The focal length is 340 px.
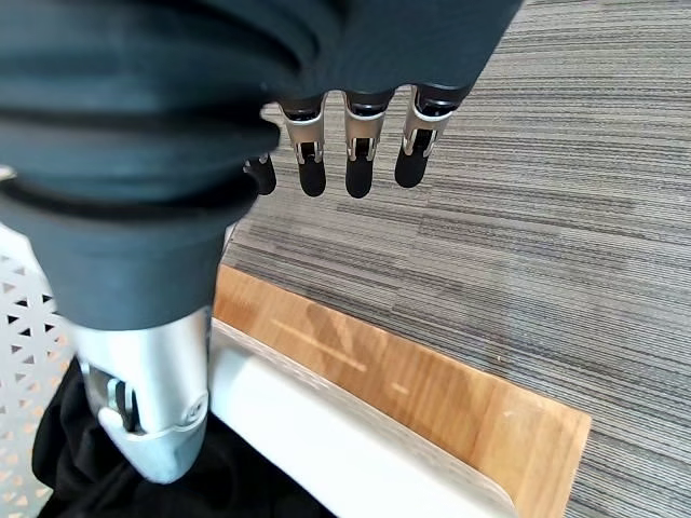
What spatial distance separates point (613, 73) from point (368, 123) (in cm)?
72.9

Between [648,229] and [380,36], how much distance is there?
645 mm

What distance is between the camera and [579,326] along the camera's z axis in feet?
1.645

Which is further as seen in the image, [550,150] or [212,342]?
[550,150]

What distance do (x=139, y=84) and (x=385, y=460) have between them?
96 millimetres

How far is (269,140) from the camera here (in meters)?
0.066

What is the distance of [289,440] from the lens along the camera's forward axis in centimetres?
9.7

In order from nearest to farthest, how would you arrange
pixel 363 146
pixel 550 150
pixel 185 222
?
pixel 185 222, pixel 363 146, pixel 550 150

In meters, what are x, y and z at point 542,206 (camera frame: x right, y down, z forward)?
(0.358, -0.115, 0.573)

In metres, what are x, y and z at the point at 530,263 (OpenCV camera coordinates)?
(0.325, -0.019, 0.552)

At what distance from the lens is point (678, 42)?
0.565m

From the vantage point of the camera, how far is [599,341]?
0.487 metres

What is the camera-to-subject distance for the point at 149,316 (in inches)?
2.59

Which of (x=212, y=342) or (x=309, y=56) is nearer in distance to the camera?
(x=309, y=56)

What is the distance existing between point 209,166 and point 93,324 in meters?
0.038

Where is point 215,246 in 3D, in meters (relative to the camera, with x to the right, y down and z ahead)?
(-0.023, -0.006, 0.069)

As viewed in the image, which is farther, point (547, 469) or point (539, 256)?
point (539, 256)

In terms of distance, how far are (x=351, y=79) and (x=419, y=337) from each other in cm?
55.2

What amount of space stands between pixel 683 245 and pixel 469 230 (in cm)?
29.1

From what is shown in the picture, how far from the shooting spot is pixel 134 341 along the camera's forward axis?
68mm

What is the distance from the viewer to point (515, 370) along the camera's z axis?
1.686 feet

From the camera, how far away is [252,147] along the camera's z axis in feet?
0.200

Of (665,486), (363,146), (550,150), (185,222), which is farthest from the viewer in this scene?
(550,150)
